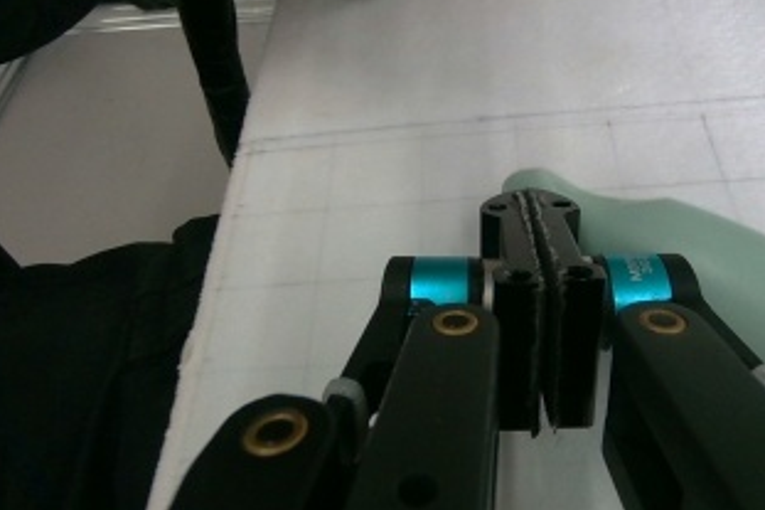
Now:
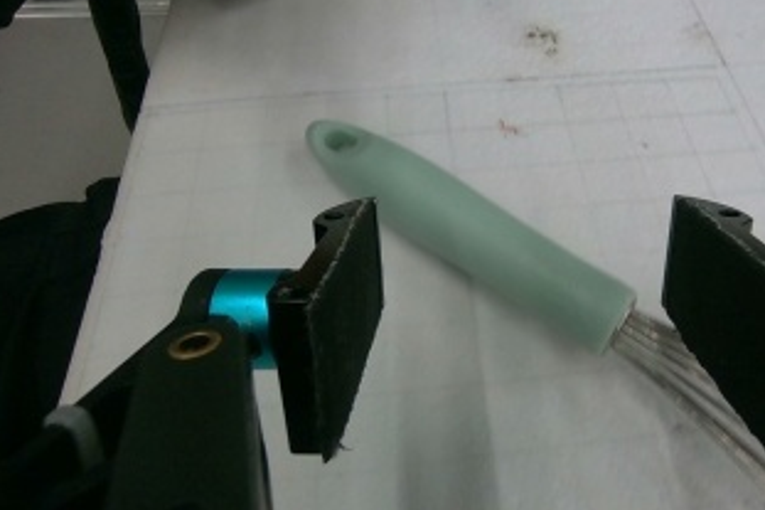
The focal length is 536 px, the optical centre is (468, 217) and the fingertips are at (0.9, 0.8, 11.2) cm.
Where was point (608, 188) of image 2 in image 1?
out of view
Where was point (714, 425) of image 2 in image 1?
out of view
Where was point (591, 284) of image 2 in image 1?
out of view
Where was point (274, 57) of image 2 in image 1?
[423, 66]
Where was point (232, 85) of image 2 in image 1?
[367, 106]
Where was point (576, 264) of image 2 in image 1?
out of view
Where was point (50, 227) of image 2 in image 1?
[133, 286]
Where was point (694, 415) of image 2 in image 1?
out of view
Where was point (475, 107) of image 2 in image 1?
[760, 139]
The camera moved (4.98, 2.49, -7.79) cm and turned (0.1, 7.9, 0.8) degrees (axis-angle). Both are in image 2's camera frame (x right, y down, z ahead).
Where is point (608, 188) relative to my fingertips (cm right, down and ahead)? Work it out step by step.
Match in image 1: out of view, so can't triangulate
Depth by eye ≈ 19.6 cm
Right of the camera = (x - centre x) · depth / focal length = (608 - 468) · 19.6 / 536 = 5.1 cm
Down from the camera = (y - centre y) · depth / focal length = (188 - 217) · 19.6 / 536 = -1.1 cm
Offset = (right, down, depth) - fingertips = (5.1, -1.1, 19.6) - (0.9, 0.8, 11.2) = (4.2, -1.9, 8.4) cm
If I closed now, would that point be between the fingertips? no
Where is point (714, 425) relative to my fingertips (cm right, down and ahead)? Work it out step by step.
Match in image 1: out of view, so can't triangulate
Depth by eye ≈ 15.3 cm
Right of the camera = (x - centre x) · depth / focal length = (714 - 468) · 15.3 / 536 = 7.0 cm
Down from the camera = (y - centre y) · depth / focal length = (425 - 217) · 15.3 / 536 = 5.9 cm
Offset = (right, down, depth) - fingertips = (7.0, 5.9, 15.3) - (0.9, 0.8, 11.2) = (6.1, 5.1, 4.1) cm
If I closed now, would that point be between the fingertips? no
